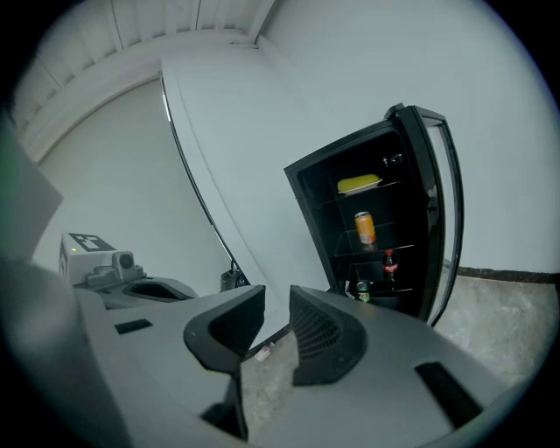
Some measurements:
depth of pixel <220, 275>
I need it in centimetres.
About 92.1 cm.
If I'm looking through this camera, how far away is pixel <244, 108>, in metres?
Estimated at 0.756 m.
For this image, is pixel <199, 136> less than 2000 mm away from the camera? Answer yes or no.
Yes
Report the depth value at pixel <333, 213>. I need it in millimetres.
The depth is 605 mm.
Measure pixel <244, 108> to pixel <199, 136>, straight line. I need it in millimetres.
Close to 384 mm.
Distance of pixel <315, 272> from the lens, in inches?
38.2 in from the camera.
